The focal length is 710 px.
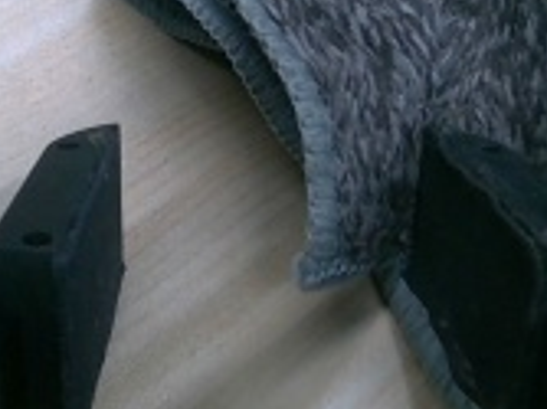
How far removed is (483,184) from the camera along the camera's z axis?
84 millimetres

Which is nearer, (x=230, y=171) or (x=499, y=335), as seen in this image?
(x=499, y=335)

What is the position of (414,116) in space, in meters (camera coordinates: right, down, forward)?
(0.020, -0.013, 0.102)

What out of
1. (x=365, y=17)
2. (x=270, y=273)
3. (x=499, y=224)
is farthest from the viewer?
(x=270, y=273)

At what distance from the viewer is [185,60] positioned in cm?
12.9

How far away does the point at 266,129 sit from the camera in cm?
12.9

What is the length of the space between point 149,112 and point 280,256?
0.112ft

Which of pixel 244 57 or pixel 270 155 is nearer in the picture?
pixel 244 57

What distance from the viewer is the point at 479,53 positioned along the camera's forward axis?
0.357ft

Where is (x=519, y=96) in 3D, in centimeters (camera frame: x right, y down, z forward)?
(3.5, -1.6, 10.5)

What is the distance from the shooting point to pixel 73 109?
12.0cm

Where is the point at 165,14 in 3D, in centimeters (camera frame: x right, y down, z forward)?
(-2.0, -3.5, 12.7)

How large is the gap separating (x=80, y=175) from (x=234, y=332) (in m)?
0.04

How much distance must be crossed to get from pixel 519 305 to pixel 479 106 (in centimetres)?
3.9

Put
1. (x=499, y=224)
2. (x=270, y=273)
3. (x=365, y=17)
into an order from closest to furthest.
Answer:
1. (x=499, y=224)
2. (x=365, y=17)
3. (x=270, y=273)

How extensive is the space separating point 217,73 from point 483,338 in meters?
0.07

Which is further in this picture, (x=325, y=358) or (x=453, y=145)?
(x=325, y=358)

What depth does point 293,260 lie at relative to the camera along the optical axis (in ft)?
0.40

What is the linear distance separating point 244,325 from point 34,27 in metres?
0.06

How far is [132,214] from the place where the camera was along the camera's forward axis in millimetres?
118

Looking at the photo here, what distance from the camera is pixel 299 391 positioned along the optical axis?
11.6cm

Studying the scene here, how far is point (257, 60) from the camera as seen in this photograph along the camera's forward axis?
0.10 metres

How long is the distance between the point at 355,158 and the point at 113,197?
3.2 centimetres
